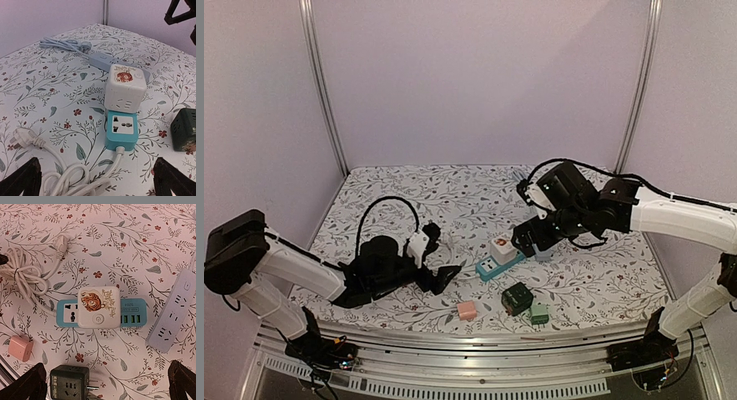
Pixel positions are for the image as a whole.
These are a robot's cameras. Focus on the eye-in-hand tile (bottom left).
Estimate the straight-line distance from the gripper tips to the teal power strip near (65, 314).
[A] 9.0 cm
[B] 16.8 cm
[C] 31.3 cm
B
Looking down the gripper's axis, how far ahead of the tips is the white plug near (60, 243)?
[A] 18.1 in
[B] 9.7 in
B
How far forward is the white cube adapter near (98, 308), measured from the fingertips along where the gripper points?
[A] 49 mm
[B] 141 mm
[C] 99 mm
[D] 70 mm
C
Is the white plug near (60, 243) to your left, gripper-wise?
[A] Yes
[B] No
A
